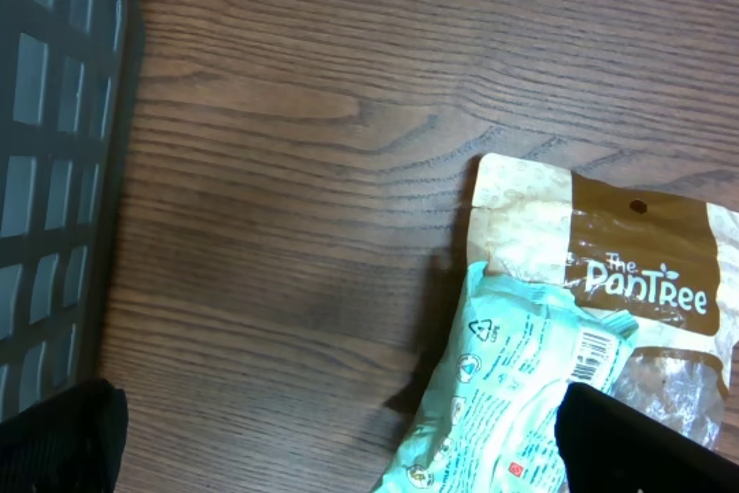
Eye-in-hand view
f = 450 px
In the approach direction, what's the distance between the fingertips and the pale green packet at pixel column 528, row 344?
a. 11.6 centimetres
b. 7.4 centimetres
b
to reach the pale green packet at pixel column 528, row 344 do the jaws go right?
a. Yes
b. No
a
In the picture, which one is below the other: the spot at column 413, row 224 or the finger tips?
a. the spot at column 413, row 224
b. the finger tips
b
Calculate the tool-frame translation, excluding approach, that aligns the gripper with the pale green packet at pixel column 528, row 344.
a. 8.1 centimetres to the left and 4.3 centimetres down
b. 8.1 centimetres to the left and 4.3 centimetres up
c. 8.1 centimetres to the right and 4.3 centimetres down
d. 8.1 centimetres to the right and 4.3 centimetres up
c
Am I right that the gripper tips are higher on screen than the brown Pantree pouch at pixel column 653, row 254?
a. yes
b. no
b
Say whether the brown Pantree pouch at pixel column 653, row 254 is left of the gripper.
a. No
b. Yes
a
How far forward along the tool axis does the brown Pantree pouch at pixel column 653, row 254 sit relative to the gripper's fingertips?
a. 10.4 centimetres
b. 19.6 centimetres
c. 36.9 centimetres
a
